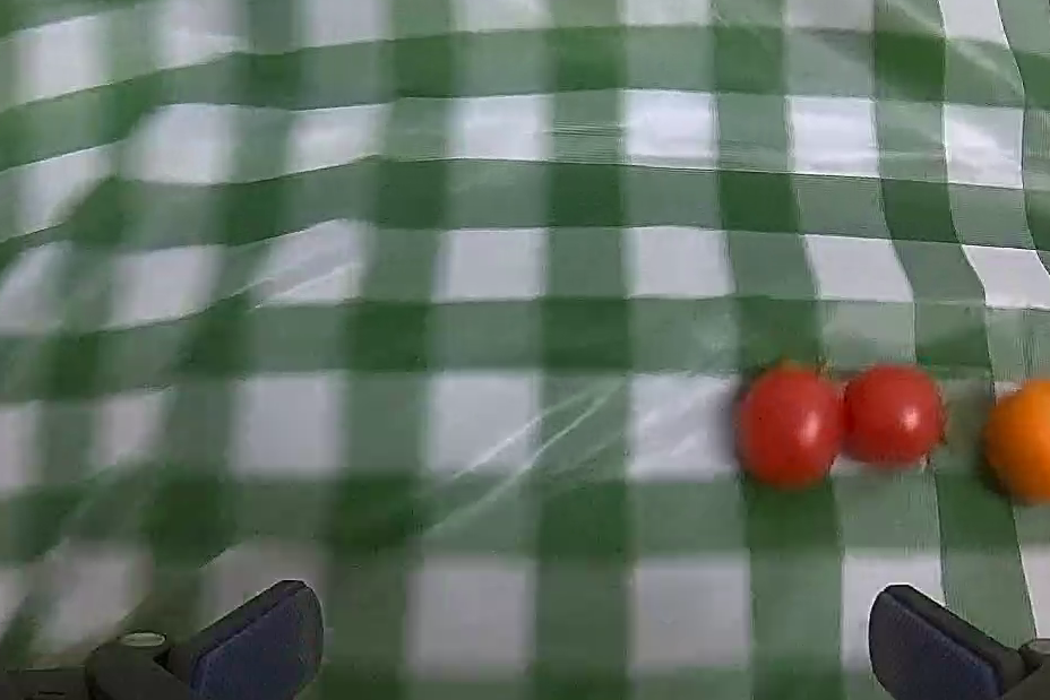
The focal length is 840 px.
1. Horizontal direction for moving the checkered cloth near (299,104) to the red tomato near (790,415)? (left/right)
A: right
B: left
A
2. Picture-wise, does getting the red tomato near (790,415) to the checkered cloth near (299,104) require moving it down or up?
A: down
B: up
B
3. Hey, quick question: would the red tomato near (790,415) be narrow enough for the gripper if the fingers open to 6.3 centimetres?
A: No
B: Yes
B
